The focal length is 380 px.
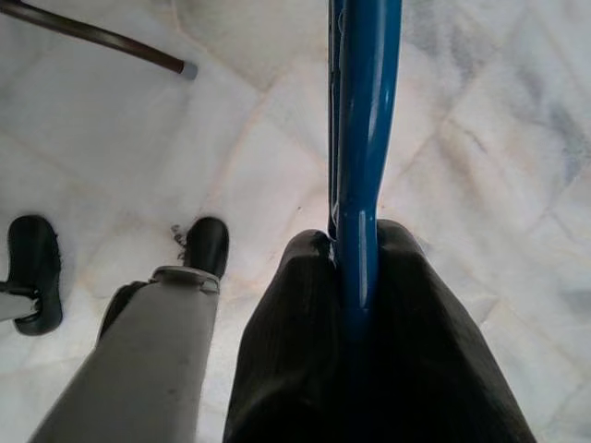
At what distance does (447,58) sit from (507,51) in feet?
0.386

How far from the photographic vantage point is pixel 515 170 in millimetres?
711

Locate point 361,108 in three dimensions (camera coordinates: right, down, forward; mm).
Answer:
(11, -19, 64)

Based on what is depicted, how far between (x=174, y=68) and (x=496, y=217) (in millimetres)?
630

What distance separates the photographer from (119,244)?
0.628 meters

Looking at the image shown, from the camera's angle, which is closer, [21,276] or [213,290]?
[213,290]

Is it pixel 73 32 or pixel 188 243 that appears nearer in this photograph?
pixel 73 32

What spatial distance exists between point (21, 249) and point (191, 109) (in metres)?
0.344

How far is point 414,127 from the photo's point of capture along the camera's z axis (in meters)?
0.672

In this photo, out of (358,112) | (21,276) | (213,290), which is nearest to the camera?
(358,112)

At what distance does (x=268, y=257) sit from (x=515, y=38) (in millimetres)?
599

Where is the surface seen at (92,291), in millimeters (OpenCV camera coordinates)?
(-345, 125, 631)

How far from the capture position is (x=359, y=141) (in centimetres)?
6.5

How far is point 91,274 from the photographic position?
0.628 m

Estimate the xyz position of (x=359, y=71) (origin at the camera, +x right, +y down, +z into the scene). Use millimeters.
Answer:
(11, -25, 63)

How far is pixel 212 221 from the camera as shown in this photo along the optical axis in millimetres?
631

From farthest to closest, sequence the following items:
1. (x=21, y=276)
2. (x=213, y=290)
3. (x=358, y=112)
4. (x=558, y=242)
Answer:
(x=558, y=242) > (x=21, y=276) > (x=213, y=290) > (x=358, y=112)

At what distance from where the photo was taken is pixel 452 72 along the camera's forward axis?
2.202 ft

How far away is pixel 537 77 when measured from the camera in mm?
695

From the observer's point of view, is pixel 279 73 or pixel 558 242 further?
pixel 558 242

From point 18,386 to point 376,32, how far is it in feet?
2.682

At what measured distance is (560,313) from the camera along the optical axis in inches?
30.09

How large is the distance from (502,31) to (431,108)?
0.628 ft
